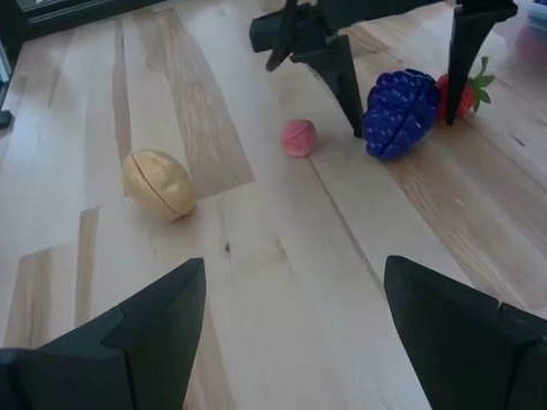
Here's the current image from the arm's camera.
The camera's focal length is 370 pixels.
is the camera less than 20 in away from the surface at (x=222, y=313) yes
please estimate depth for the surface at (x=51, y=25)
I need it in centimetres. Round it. 51 cm
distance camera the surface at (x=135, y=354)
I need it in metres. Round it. 0.06 m
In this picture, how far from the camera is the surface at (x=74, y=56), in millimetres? 456 mm
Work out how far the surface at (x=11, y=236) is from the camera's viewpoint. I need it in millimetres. 270 mm
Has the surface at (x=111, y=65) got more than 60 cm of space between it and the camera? no
